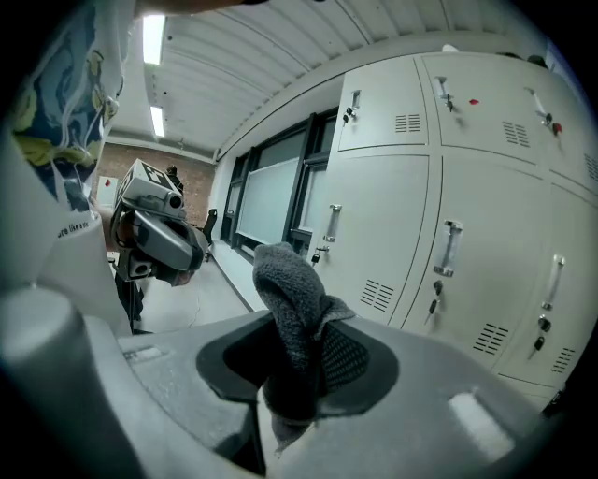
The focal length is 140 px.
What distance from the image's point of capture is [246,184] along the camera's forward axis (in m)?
2.749

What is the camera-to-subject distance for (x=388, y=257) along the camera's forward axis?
0.287 metres

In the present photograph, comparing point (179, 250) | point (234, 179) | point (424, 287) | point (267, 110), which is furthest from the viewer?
point (234, 179)

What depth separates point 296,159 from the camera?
1.731 metres

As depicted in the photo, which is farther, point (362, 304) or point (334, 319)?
point (362, 304)

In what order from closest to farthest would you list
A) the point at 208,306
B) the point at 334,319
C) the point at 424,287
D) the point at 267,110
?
the point at 334,319 → the point at 424,287 → the point at 208,306 → the point at 267,110

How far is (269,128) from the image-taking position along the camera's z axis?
1.973 meters

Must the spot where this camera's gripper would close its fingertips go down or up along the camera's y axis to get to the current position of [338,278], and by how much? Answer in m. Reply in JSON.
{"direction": "down", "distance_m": 0.054}

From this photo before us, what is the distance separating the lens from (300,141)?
1.802 meters

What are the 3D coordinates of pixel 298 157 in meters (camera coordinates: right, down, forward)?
(-0.020, -1.080, 1.705)

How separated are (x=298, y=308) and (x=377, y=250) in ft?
0.951

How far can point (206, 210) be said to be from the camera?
12.277ft

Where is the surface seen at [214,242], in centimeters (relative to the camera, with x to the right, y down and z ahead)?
(-206.3, 7.7, 309.5)

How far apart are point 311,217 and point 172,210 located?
1493 mm

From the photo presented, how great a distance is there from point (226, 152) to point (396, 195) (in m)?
4.181

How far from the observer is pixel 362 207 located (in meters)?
0.340

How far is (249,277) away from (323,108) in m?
2.383

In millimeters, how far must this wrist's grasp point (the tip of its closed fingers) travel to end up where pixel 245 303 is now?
1859

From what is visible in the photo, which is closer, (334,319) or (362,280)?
(334,319)

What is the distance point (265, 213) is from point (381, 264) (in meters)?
2.035

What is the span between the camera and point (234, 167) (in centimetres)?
331.9

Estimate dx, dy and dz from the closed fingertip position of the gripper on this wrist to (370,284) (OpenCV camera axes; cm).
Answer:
(17.6, 5.6, 20.3)

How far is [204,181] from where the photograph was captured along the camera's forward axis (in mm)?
3563

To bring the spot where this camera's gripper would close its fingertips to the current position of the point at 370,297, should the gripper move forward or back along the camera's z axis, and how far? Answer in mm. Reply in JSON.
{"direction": "forward", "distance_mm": 200}

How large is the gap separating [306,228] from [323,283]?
4.101 ft

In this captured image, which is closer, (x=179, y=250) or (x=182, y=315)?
(x=179, y=250)

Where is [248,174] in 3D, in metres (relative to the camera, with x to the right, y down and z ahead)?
(-1.101, -1.380, 2.734)
